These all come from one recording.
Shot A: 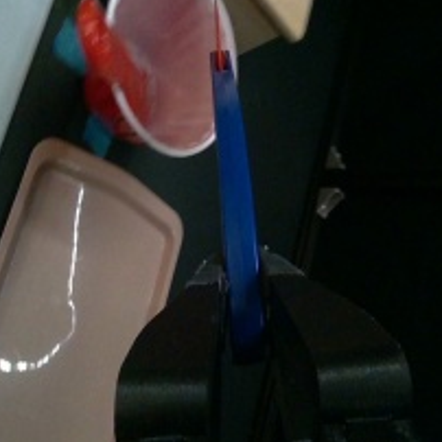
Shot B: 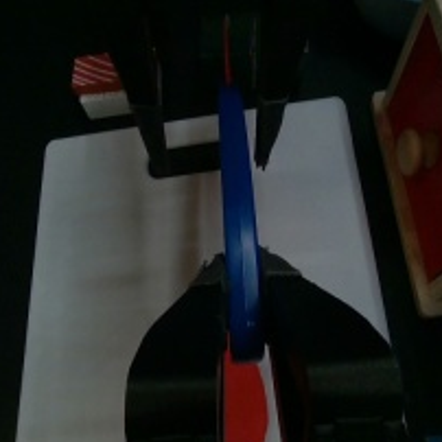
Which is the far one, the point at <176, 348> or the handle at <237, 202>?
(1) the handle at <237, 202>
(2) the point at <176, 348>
(1) the handle at <237, 202>
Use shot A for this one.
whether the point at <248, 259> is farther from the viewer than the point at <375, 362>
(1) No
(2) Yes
(2) Yes
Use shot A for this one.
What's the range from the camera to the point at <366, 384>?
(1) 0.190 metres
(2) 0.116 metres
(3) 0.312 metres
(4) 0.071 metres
(4) 0.071 metres
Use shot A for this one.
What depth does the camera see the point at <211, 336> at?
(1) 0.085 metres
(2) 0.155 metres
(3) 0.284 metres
(1) 0.085 metres
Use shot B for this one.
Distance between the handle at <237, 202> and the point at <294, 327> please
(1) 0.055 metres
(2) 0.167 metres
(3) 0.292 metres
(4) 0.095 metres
(1) 0.055 metres
